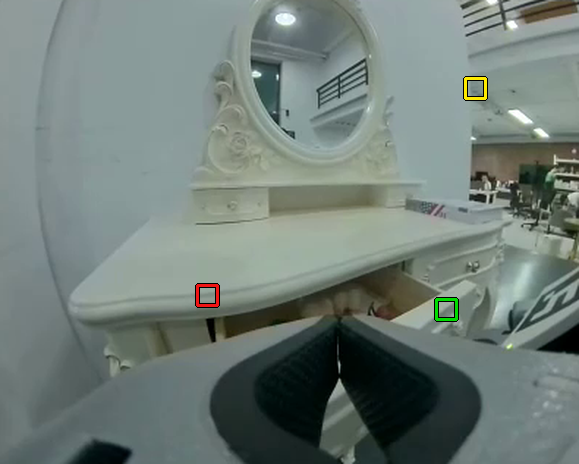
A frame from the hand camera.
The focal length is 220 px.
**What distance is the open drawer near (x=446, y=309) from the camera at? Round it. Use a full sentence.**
The open drawer near (x=446, y=309) sits 21 centimeters from the camera.

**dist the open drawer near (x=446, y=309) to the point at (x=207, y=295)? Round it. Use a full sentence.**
The Euclidean distance from the open drawer near (x=446, y=309) to the point at (x=207, y=295) measures 26 centimeters.

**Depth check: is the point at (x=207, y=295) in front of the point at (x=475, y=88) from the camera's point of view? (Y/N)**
Y

